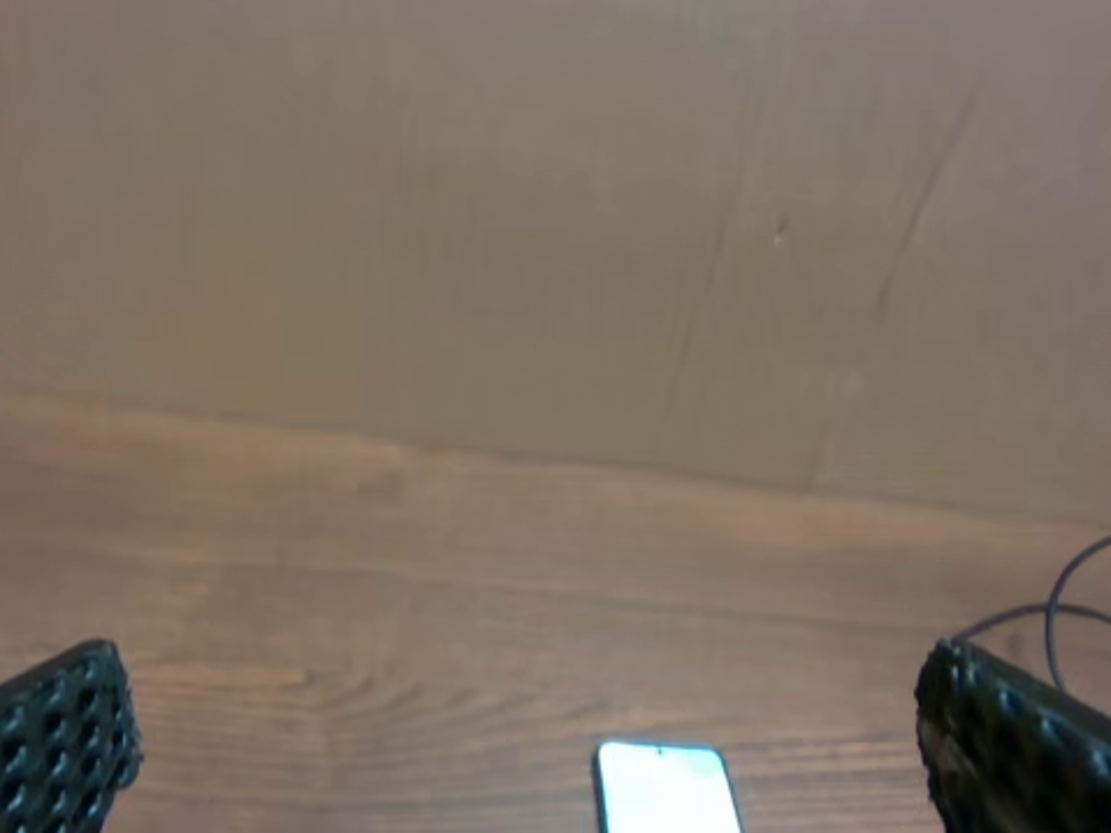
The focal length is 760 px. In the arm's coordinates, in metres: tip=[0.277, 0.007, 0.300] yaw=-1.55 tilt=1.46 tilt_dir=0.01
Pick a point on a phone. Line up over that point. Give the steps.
Phone: pixel (662, 785)
Where the gripper would land: below the picture
Gap right in the picture ≈ 0.133 m
Gap up in the picture ≈ 0.180 m
Picture right, in the arm's axes = (cos(yaw), sin(yaw)) = (cos(-1.55), sin(-1.55)) = (0.021, -1.000)
Picture up, in the arm's axes = (-sin(yaw), cos(yaw)) = (1.000, 0.021)
Move = gap right × picture right + gap up × picture up = 0.133 × (0.021, -1.000) + 0.180 × (1.000, 0.021) = (0.183, -0.129) m
Goal = tip + move = (0.277, 0.007) + (0.183, -0.129) = (0.460, -0.122) m
Distance to move = √(0.183² + (-0.129)²) = 0.224 m
Lined up already (within 0.02 m)? 0.224 ≥ 0.02, so no
